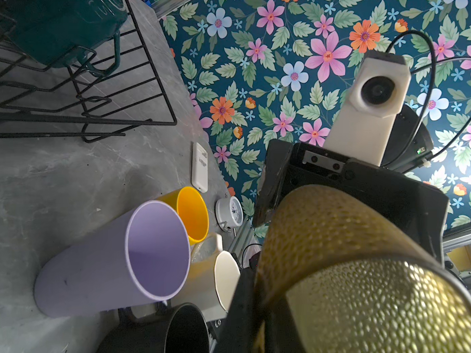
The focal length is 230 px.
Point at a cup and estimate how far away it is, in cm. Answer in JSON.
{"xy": [126, 266], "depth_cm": 17.8}
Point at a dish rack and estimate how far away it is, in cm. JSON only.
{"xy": [22, 98], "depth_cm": 27.0}
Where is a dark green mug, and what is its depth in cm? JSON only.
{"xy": [68, 11], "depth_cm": 25.3}
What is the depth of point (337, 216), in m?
0.085
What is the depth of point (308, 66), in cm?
73.2
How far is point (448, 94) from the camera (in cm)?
67.7
